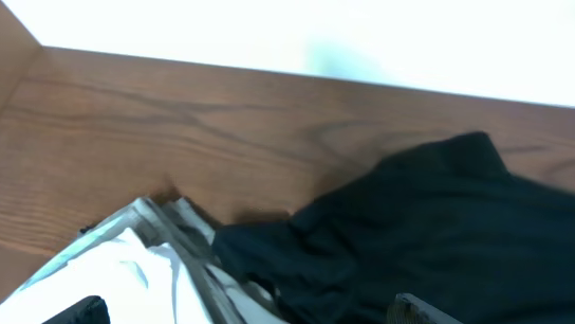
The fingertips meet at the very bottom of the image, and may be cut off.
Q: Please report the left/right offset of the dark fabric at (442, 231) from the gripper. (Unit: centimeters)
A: 23.0 centimeters right.
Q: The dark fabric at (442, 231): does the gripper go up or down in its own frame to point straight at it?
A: Down.
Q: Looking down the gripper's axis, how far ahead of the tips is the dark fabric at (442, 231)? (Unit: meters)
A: Roughly 0.272 meters.
